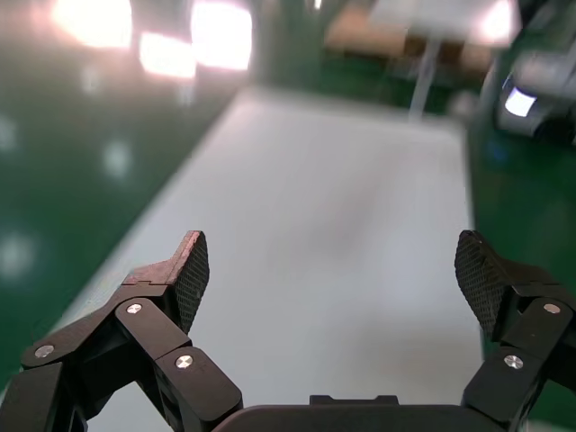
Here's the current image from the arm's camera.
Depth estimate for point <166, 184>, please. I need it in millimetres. The camera is 656 mm from point <166, 184>.
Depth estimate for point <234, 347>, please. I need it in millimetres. The camera is 492 mm from point <234, 347>.
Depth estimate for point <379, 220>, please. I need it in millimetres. The camera is 640 mm from point <379, 220>.
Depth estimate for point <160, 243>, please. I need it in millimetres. The camera is 584 mm from point <160, 243>.
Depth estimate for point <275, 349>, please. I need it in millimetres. The camera is 492 mm from point <275, 349>.
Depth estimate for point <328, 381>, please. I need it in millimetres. The camera is 473 mm from point <328, 381>.
